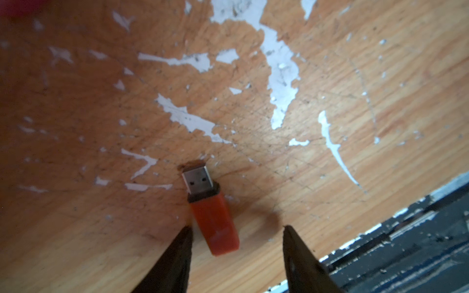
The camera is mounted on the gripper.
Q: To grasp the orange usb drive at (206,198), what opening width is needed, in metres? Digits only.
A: 0.018
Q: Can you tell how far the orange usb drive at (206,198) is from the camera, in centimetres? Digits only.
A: 8.4
